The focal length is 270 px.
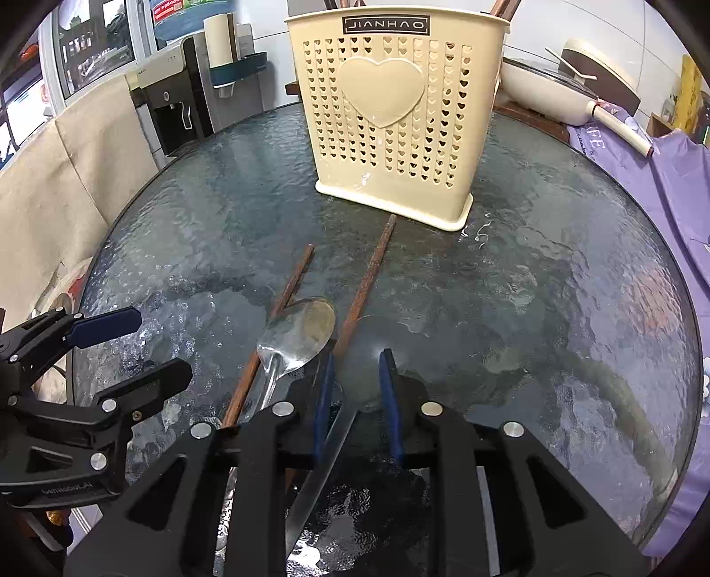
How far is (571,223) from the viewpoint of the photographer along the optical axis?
207mm

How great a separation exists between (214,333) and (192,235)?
0.375 ft

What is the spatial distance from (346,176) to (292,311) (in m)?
0.120

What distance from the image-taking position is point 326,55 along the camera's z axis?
128 mm

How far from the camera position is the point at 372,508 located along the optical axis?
0.304 feet

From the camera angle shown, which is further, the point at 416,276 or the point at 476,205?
the point at 476,205

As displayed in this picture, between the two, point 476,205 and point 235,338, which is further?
point 476,205

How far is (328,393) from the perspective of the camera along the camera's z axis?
0.305ft

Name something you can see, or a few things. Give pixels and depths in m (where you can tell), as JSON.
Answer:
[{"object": "cream pan", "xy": [546, 88]}, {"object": "holder", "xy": [390, 110], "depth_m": 0.144}]

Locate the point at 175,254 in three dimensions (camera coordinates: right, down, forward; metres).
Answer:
(-0.156, -0.028, 0.199)

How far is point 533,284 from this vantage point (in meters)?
0.165

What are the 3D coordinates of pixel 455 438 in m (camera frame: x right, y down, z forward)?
(0.027, 0.041, 0.062)

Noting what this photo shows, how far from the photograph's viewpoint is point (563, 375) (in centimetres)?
12.3

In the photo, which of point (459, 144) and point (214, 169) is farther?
point (214, 169)

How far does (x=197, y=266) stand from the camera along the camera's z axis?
18.8 centimetres

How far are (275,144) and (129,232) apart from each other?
22.1cm

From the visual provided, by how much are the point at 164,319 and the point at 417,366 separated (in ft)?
0.560

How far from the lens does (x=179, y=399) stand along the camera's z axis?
4.92 inches
